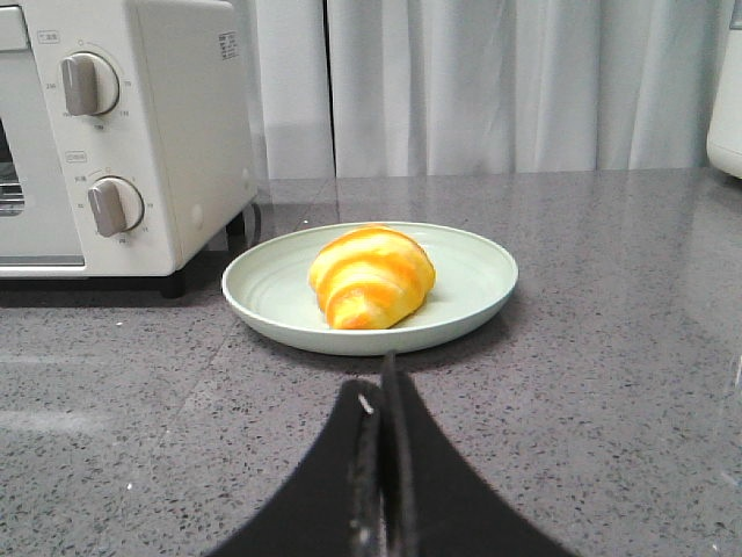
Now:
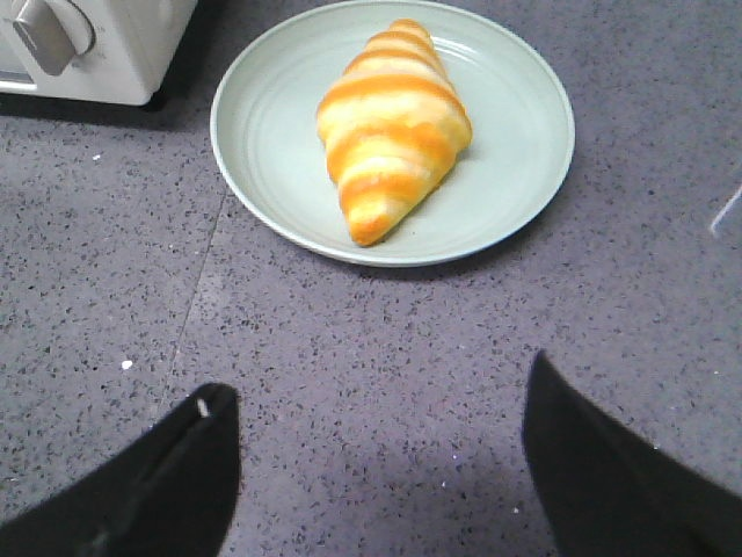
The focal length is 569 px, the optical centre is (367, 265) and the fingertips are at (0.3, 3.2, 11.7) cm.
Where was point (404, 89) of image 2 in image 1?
[375, 233]
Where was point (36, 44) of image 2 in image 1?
[100, 208]
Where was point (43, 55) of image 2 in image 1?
[103, 218]
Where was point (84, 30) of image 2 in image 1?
[136, 206]
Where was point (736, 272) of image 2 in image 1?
[691, 352]
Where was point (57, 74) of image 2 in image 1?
[108, 236]
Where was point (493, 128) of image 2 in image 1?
[455, 287]
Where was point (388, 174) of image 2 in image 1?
[367, 283]
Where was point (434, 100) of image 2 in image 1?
[399, 239]
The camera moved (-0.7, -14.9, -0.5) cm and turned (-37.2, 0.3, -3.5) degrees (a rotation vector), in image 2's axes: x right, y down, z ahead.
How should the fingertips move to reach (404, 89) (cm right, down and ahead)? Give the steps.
In image 1: (375, 233)
Lens distortion: small
Without the rotation = (375, 233) rotated by (37.2, -0.3, 3.5) degrees = (391, -218)
Disparity in y = -218 − 89 = -307 px
Pixels from centre = -218 − 265 = -483 px
Depth = (focal length × move down − pixels from centre × move ahead) / disparity = (569 × (-14.9) − (-483) × (-0.5)) / (-307) = (-8478.1 − 241.5) / (-307) = -8719.6 / (-307) = 28.4 cm
Right of the camera = (x − centre x) × depth / focal length = (404 − 367) × 28.4 / 569 = 1.8 cm
Down from the camera = (y − centre y) × depth / focal length = (89 − 265) × 28.4 / 569 = -8.8 cm
Offset = (right, down, depth) − fingertips = (1.8, -8.8, 28.4) − (0.3, 3.2, 11.7) = (1.5, -12.0, 16.7) cm
Is that point where the fingertips would close? no
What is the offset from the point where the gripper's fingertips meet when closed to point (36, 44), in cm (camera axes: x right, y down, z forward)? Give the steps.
In image 1: (100, 208)
Lens distortion: small
Without the rotation = (100, 208) rotated by (37.2, -0.3, 3.5) degrees = (15, -292)
Disparity in y = -292 − 44 = -336 px
Pixels from centre = -292 − 265 = -557 px
Depth = (focal length × move down − pixels from centre × move ahead) / disparity = (569 × (-14.9) − (-557) × (-0.5)) / (-336) = (-8478.1 − 278.5) / (-336) = -8756.6 / (-336) = 26.1 cm
Right of the camera ≈ -15.0 cm
Down from the camera ≈ -10.0 cm
Offset = (right, down, depth) − fingertips = (-15.0, -10.0, 26.1) − (0.3, 3.2, 11.7) = (-15.3, -13.2, 14.4) cm
Is that point where the fingertips would close? no
